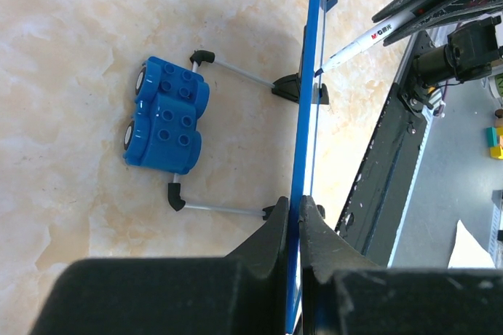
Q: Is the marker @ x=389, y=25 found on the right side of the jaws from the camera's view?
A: Yes.
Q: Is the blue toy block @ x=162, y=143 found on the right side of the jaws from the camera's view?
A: No.
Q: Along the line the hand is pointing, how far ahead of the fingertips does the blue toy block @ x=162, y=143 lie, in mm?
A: 87 mm.
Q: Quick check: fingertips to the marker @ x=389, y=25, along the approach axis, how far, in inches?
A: 4.8 in.
